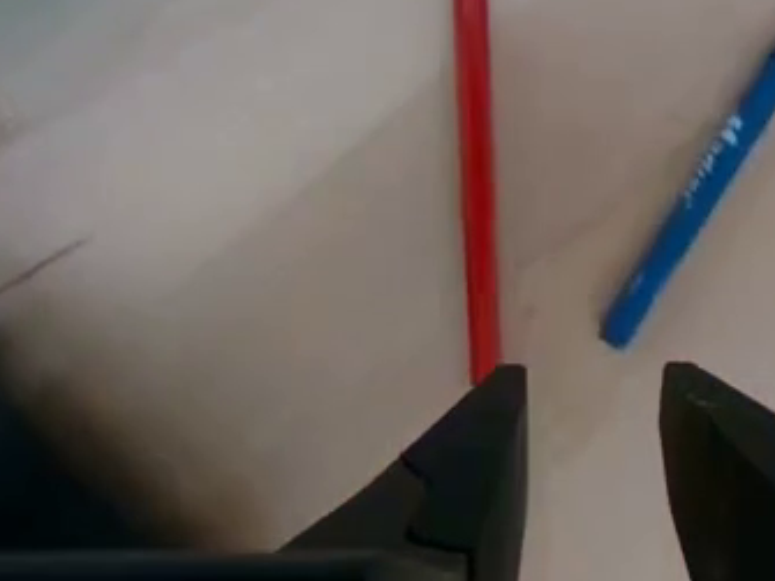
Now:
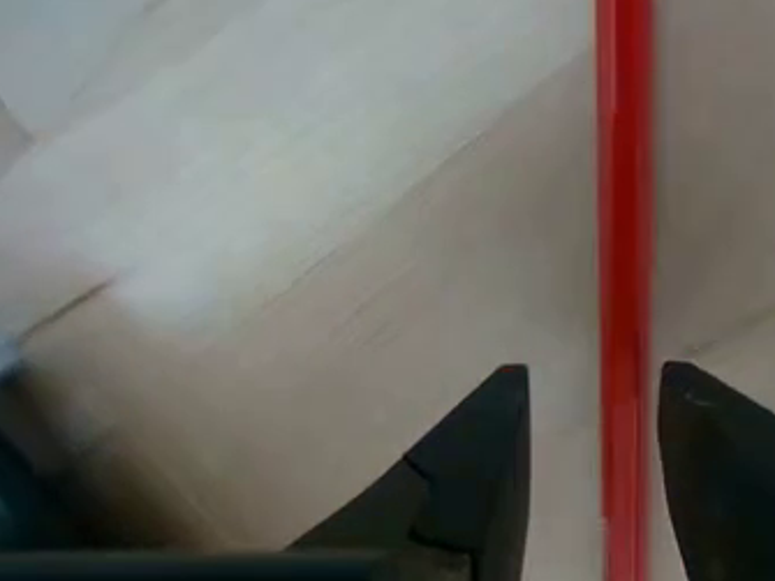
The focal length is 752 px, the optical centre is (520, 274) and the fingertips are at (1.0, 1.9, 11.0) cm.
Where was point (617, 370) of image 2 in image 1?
[480, 280]
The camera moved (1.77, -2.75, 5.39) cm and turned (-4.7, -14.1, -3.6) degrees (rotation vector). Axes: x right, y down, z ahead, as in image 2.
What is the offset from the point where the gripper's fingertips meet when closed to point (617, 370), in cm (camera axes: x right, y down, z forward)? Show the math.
Same point in image 1: (480, 280)
Lens distortion: small
With the camera's turn undone = (480, 280) rotated by (4.7, 14.1, 3.6) degrees = (669, 221)
Parallax in y = 221 − 370 = -149 px
Pixels from centre = 221 − 274 = -53 px
Depth = (focal length × move down − pixels from centre × move ahead) / parallax = (752 × (-2.75) − (-53) × 5.39) / (-149) = (-2068 − (-285.67)) / (-149) = -1782.33 / (-149) = 12.0 cm
Right of the camera = (x − centre x) × depth / focal length = (617 − 520) × 12.0 / 752 = 1.5 cm
Down from the camera = (y − centre y) × depth / focal length = (370 − 274) × 12.0 / 752 = 1.5 cm
From the fingertips = (right, down, depth) − fingertips = (1.5, 1.5, 12.0) − (1.0, 1.9, 11.0) = (0.5, -0.4, 1.0) cm
Between the fingers? maybe
